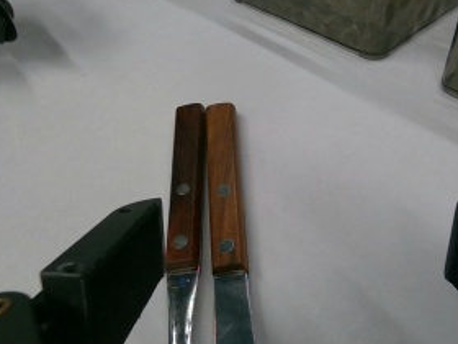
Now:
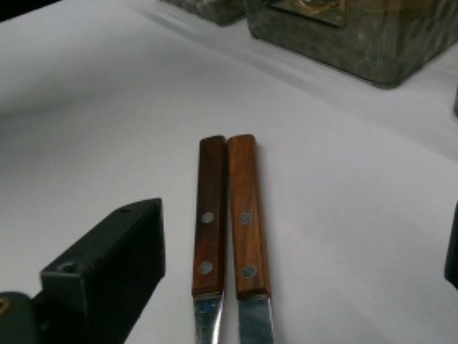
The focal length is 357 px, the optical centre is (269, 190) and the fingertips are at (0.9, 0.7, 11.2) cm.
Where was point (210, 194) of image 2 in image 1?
[186, 164]
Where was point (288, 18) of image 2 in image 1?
out of view
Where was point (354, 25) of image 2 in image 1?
out of view
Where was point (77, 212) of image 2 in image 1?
[43, 182]
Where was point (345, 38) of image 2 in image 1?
[333, 4]
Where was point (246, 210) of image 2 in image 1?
[224, 182]
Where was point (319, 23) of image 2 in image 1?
out of view
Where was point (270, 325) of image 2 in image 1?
[247, 301]
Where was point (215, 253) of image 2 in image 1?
[190, 226]
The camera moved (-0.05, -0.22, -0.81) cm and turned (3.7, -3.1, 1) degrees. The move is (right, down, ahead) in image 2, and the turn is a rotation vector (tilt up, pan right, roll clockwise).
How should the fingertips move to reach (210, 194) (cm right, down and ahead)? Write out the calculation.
Same point in image 1: (186, 164)
Lens distortion: small
With the camera's turn undone = (186, 164) rotated by (-3.7, 3.1, -1) degrees = (206, 189)
Disparity in y = 189 - 194 = -5 px, too small to triangulate
Depth by eye ≈ 17.4 cm
Right of the camera = (x - centre x) * depth / focal length = (210 - 269) * 17.4 / 357 = -2.9 cm
Down from the camera = (y - centre y) * depth / focal length = (194 - 190) * 17.4 / 357 = 0.2 cm
From the fingertips = (right, down, depth) - fingertips = (-2.9, 0.2, 17.4) - (0.9, 0.7, 11.2) = (-3.8, -0.5, 6.2) cm
If I closed now, would that point be between the fingertips? no
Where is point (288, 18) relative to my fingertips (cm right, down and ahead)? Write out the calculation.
Same point in image 1: out of view, so can't triangulate
Depth by eye ≈ 25.4 cm
Right of the camera = (x - centre x) * depth / focal length = (288 - 269) * 25.4 / 357 = 1.4 cm
Down from the camera = (y - centre y) * depth / focal length = (18 - 190) * 25.4 / 357 = -12.2 cm
From the fingertips = (right, down, depth) - fingertips = (1.4, -12.2, 25.4) - (0.9, 0.7, 11.2) = (0.5, -12.9, 14.2) cm
If I closed now, would that point be between the fingertips? no
